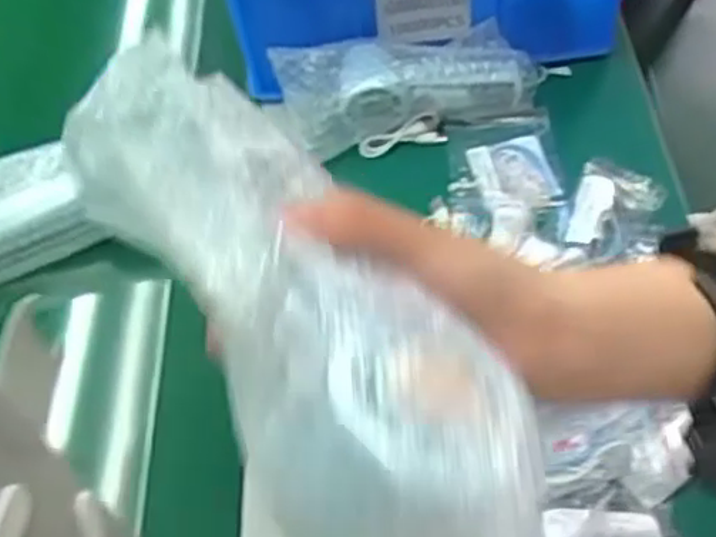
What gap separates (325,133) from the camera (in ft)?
2.340

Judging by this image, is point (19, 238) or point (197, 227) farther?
point (19, 238)

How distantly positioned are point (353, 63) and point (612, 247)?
0.837 ft

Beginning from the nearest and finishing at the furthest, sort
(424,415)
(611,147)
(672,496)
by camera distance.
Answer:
(424,415) < (672,496) < (611,147)

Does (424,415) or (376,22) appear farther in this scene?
(376,22)

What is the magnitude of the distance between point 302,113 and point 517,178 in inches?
7.33

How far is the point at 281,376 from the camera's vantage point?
9.12 inches

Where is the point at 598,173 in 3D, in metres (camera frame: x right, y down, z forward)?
(0.190, -0.075, 0.672)

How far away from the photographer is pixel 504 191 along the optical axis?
2.218 ft

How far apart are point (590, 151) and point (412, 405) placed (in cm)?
78.4

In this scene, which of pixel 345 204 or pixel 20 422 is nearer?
pixel 20 422

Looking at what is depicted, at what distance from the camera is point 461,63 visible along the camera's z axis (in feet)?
2.320

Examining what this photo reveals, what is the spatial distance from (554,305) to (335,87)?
1.472ft

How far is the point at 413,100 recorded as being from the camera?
0.717 meters

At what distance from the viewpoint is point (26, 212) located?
66.4 cm

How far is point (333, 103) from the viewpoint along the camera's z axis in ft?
2.298

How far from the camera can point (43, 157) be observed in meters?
0.675

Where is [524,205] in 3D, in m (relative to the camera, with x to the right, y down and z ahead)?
(0.130, -0.049, 0.663)

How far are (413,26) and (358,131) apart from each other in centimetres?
10.5

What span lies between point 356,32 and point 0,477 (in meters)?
0.594

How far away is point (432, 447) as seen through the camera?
0.212m

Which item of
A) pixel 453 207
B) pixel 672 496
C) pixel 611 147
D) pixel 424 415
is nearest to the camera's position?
pixel 424 415

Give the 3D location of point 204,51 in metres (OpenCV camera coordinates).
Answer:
(-0.128, -0.181, 0.726)
